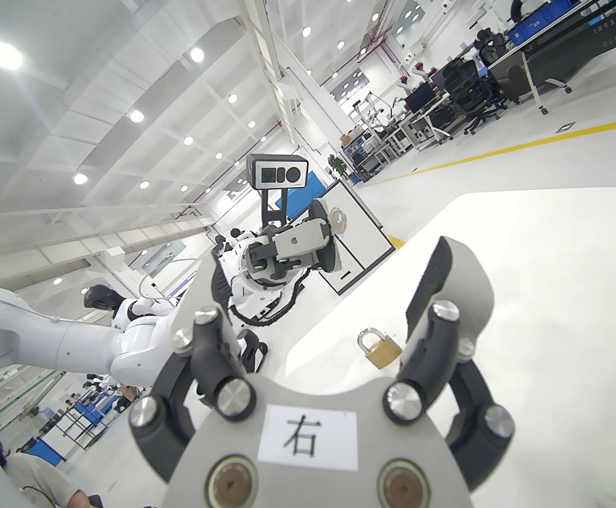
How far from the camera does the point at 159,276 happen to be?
233.77 inches

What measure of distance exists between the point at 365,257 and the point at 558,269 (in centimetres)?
214.3

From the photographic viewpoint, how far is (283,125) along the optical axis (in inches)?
248.61

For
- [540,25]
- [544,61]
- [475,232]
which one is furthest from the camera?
[544,61]

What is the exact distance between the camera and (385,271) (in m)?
0.537

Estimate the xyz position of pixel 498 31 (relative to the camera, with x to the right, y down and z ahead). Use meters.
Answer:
(2.780, -3.134, 3.090)

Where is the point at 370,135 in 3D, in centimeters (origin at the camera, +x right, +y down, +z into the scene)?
(159.3, -285.2, 610.2)

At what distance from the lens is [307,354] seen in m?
0.513

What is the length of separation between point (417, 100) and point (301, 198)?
410.7 centimetres

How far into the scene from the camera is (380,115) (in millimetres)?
6029

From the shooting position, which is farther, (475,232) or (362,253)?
(362,253)

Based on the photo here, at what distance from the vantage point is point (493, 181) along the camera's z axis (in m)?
2.010

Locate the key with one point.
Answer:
[339, 221]

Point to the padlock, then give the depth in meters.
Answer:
[378,349], 0.322 meters

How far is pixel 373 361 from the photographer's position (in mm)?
326

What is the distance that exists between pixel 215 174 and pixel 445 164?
5.539 m

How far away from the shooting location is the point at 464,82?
3.627m

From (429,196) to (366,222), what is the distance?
1.163 meters

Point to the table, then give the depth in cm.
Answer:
[529,265], 27.6 cm

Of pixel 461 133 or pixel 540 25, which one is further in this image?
pixel 461 133
